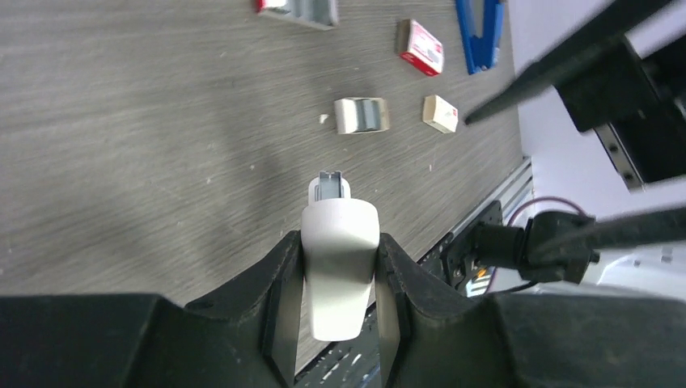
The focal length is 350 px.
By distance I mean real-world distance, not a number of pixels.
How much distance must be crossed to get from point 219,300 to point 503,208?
0.63m

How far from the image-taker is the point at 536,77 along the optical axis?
0.19 metres

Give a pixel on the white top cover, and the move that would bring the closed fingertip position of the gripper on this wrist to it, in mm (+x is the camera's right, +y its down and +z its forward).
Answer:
(340, 267), offset (2, 9, -18)

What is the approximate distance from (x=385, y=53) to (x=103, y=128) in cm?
26.9

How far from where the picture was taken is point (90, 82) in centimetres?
17.9

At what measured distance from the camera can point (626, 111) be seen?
0.663ft

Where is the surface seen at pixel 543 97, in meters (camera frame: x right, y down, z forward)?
(0.383, -0.189, 0.661)

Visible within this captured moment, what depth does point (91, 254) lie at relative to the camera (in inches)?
7.13

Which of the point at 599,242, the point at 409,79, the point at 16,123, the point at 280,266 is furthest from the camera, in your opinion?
the point at 409,79

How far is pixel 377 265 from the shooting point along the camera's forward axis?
124mm

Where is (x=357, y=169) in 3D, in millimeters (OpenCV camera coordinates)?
(15, -26, 333)

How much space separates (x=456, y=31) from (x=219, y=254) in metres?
0.43

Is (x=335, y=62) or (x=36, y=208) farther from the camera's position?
(x=335, y=62)

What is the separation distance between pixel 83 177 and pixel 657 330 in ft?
0.72

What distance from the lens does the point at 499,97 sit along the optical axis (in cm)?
20.0

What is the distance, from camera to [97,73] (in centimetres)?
18.1

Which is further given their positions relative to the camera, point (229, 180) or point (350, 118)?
point (350, 118)

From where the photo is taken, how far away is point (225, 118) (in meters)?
0.23
